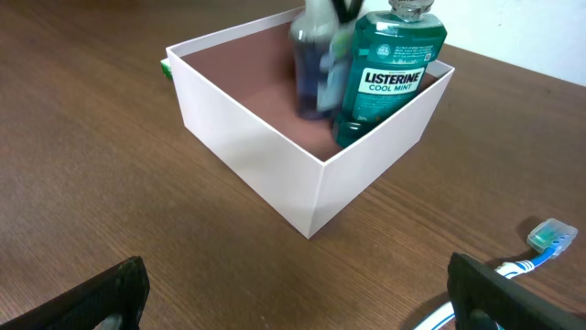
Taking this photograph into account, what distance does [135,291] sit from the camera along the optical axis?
0.298 ft

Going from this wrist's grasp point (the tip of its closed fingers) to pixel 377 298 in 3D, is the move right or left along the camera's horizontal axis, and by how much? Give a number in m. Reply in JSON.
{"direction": "right", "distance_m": 0.065}

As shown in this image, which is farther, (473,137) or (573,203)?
(473,137)

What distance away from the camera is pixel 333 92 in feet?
0.990

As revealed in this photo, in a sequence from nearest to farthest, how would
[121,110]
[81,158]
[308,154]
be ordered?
1. [308,154]
2. [81,158]
3. [121,110]

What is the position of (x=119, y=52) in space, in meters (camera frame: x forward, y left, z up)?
(0.444, 0.257, 0.167)

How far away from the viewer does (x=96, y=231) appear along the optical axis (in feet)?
0.795

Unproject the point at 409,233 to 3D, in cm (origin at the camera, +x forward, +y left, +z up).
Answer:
(26.0, -10.5, -6.1)

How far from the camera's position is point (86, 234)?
0.240 m

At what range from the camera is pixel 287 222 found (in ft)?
0.855

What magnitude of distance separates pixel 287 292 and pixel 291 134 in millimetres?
174

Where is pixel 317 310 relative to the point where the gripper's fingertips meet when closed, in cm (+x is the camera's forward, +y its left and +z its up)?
(11.7, -1.9, -7.0)

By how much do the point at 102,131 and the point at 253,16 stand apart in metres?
0.374

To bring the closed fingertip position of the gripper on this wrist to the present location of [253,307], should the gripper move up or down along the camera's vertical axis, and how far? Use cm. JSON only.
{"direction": "down", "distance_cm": 6.7}

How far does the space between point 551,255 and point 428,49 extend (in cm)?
19.7

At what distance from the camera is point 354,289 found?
224 millimetres

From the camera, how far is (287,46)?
37.6 centimetres

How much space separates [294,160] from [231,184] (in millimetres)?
105

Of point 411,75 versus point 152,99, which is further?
point 152,99

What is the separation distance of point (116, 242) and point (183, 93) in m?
0.145

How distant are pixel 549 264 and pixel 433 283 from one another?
0.109 metres

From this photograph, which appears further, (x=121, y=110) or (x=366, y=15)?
(x=121, y=110)

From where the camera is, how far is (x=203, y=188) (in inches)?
11.05

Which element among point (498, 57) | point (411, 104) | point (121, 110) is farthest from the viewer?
point (498, 57)

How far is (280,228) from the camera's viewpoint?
256 millimetres

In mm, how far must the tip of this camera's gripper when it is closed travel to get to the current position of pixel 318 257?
152

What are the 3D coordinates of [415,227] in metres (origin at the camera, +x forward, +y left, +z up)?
(0.265, -0.112, -0.057)
